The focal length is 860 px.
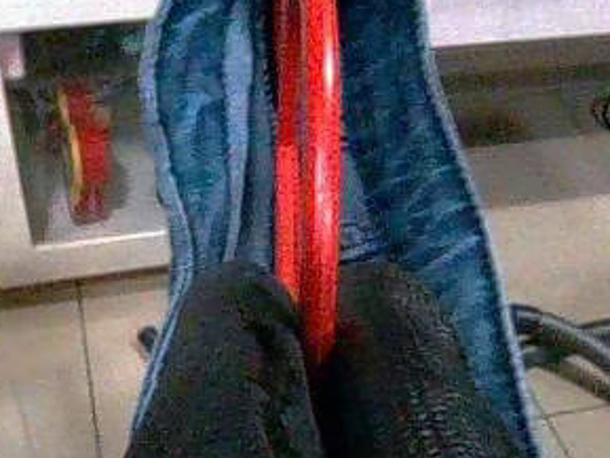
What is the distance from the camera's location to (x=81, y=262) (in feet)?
3.587

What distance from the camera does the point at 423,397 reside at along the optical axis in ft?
0.225

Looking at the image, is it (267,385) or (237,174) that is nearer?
(267,385)

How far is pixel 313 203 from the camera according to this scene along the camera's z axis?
0.279 feet

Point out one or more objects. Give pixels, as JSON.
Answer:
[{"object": "red hanger", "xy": [315, 58]}]

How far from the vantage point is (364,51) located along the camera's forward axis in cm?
19.2

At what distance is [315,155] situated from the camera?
8.6 centimetres

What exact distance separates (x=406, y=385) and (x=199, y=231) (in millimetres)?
81

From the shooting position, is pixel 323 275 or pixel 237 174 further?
pixel 237 174

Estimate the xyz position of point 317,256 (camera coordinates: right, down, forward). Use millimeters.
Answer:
(1, 3, 83)

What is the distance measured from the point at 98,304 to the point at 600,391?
0.661 metres

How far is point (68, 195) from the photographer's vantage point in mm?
1091

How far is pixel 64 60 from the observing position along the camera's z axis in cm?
93.5

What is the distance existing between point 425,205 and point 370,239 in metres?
0.013

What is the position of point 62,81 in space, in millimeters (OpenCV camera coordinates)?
(-277, -169, 955)

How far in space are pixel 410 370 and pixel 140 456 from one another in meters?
0.023

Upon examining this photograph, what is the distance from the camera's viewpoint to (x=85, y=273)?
109.9 cm
